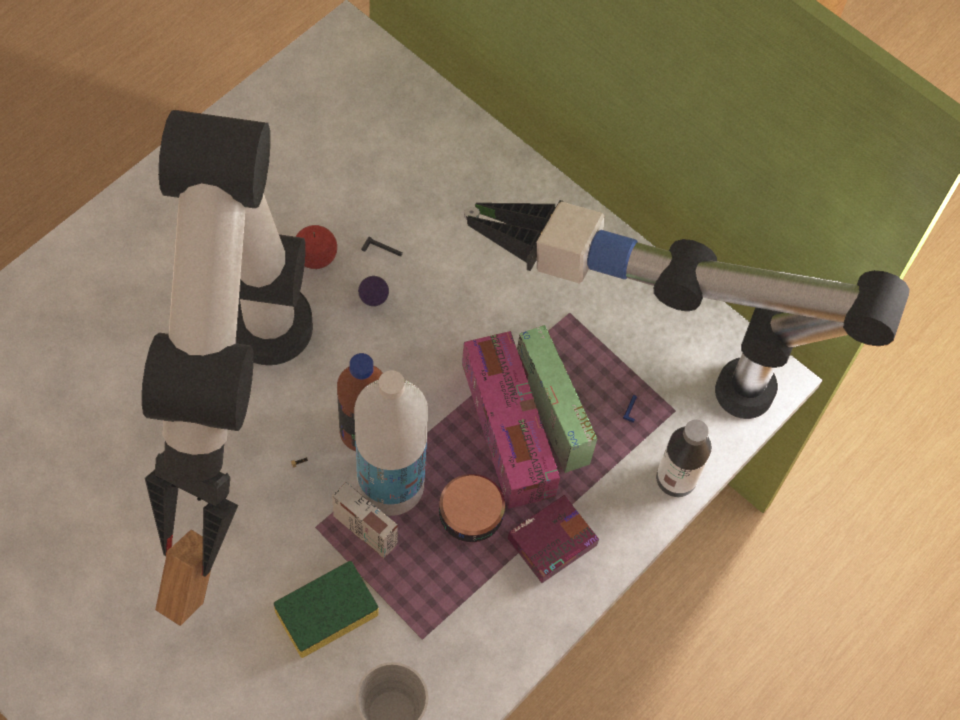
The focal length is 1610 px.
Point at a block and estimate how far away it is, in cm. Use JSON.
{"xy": [183, 579], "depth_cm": 180.9}
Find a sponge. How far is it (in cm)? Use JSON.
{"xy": [326, 609], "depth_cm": 201.8}
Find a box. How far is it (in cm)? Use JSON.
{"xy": [556, 400], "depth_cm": 210.5}
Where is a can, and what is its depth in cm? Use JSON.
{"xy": [471, 508], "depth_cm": 208.6}
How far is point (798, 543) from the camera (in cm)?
277.7
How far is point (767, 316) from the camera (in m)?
2.040
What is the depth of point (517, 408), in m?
2.117
